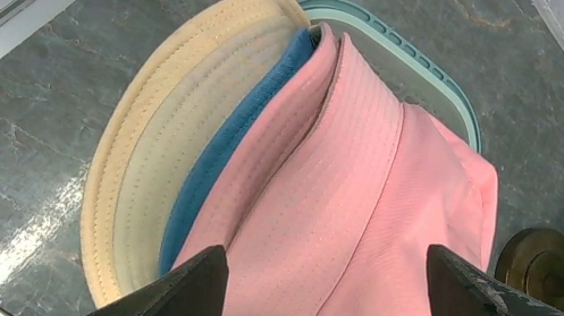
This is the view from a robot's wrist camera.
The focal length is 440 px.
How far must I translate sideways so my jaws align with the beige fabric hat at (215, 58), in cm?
Left by 5.5 cm

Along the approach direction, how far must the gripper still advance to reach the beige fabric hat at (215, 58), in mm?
Approx. 113 mm

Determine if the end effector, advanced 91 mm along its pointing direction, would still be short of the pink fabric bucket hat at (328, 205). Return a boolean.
False

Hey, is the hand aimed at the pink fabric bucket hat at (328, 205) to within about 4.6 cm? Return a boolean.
True

